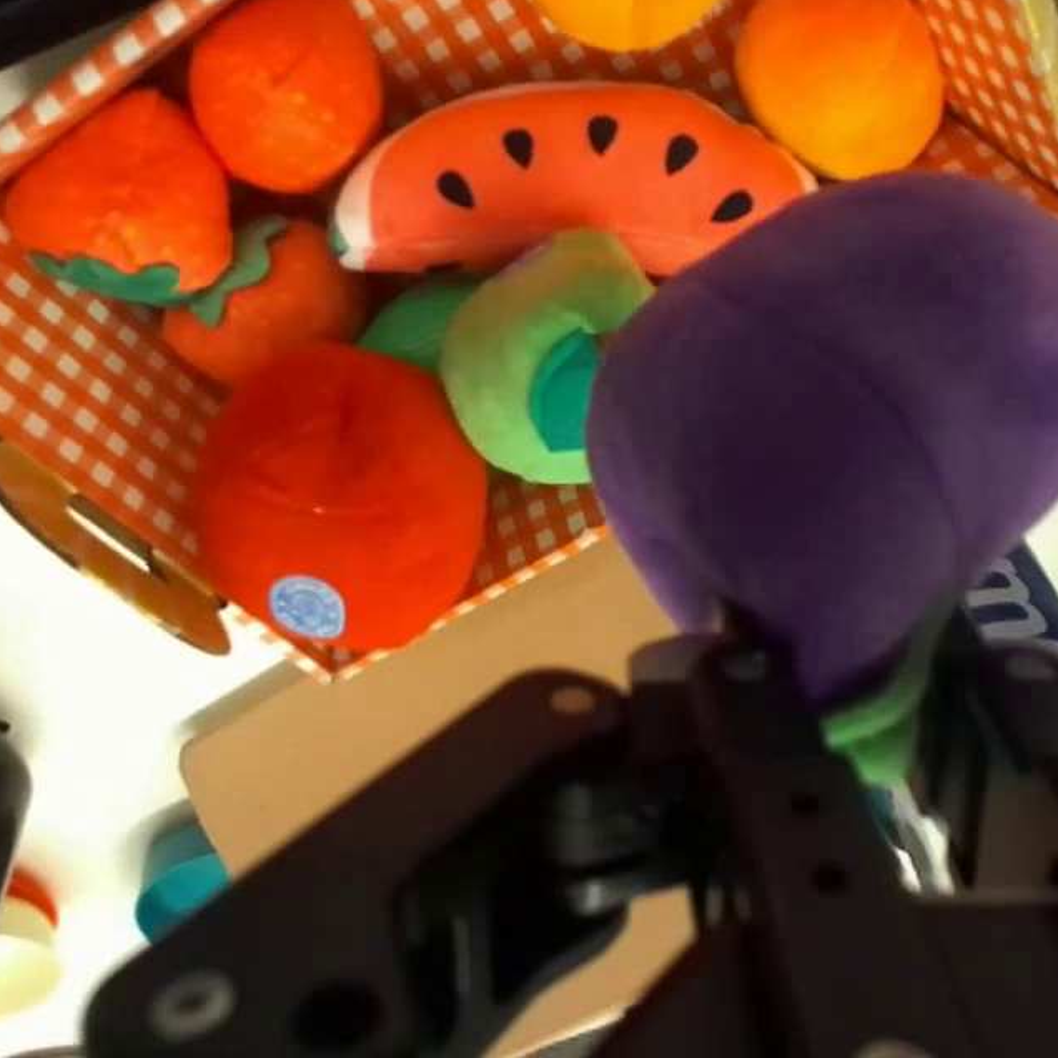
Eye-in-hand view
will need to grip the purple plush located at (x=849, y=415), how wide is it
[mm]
65 mm

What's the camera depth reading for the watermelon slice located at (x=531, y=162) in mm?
322 mm

